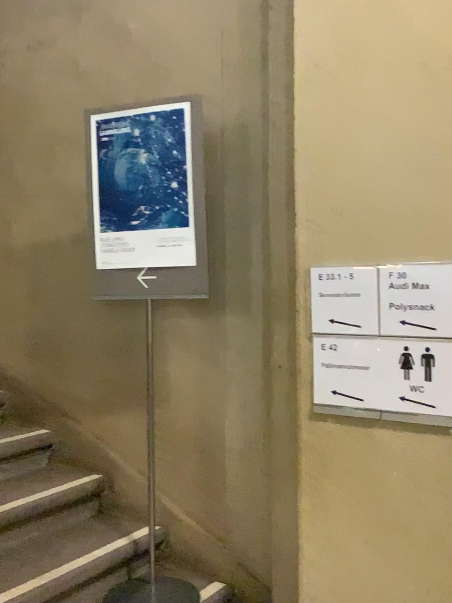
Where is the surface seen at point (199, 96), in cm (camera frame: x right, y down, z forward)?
(-11, -84, 282)

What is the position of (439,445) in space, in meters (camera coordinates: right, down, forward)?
(0.60, 0.40, 2.01)

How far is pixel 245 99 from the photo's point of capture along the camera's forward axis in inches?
107

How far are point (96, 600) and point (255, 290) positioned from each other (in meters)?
1.24

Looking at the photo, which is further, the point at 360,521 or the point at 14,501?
the point at 14,501

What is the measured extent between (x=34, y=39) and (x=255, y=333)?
1852mm

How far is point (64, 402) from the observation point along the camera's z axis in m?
3.24

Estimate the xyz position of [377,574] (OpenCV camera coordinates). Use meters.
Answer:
(0.44, 0.79, 2.11)

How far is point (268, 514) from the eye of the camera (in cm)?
264

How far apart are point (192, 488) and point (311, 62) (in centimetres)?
171

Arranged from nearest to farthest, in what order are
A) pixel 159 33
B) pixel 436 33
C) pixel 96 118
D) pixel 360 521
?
pixel 436 33, pixel 360 521, pixel 96 118, pixel 159 33

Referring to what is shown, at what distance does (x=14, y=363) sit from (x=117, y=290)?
1.02m

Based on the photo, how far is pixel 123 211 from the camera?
2611 millimetres

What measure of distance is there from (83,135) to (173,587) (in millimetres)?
1940

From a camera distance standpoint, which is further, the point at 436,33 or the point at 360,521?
the point at 360,521

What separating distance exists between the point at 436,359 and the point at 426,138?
63 centimetres

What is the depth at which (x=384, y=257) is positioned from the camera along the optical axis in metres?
2.08

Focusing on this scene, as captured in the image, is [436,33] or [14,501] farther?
[14,501]

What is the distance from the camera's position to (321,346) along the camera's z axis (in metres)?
2.18

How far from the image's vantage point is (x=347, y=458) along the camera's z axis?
215cm

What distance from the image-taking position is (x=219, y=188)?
2780 millimetres

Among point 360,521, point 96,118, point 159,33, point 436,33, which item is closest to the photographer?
point 436,33

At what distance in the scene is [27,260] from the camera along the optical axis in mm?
3372
